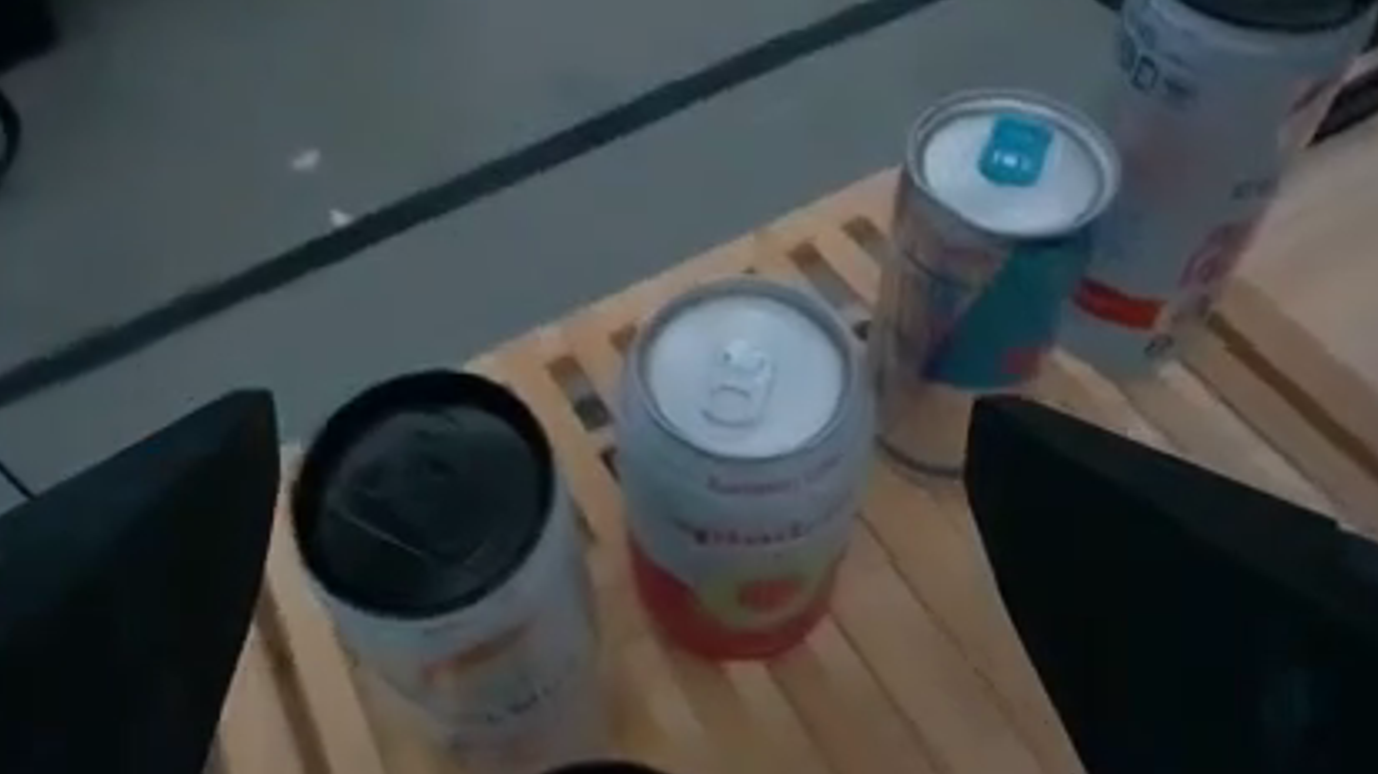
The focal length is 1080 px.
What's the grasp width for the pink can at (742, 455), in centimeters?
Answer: Looks like 6.0 centimeters.
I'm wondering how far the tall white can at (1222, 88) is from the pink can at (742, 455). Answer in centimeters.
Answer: Around 15.8 centimeters.
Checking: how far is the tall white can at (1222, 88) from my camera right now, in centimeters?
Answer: Around 27.3 centimeters.
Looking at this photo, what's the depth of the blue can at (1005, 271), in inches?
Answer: 10.6 inches.
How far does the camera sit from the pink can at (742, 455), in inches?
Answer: Maybe 9.6 inches.
